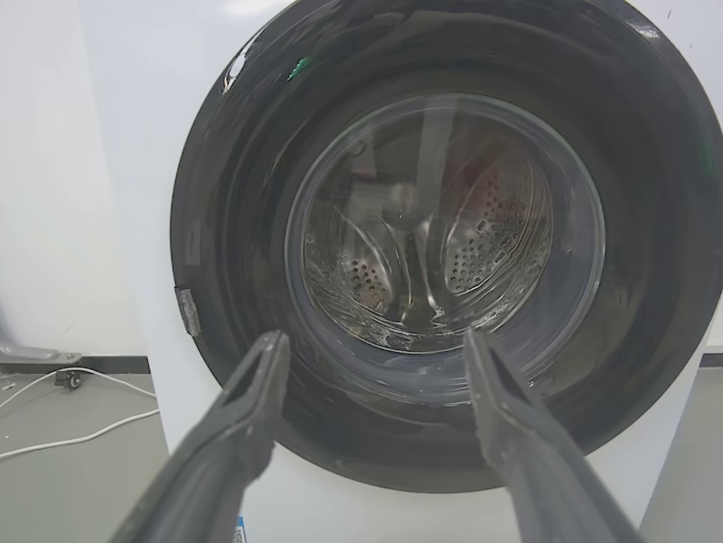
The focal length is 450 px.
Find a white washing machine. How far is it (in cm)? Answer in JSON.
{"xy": [444, 172], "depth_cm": 43.8}
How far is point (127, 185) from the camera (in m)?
0.403
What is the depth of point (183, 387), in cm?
49.1
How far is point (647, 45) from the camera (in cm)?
31.9
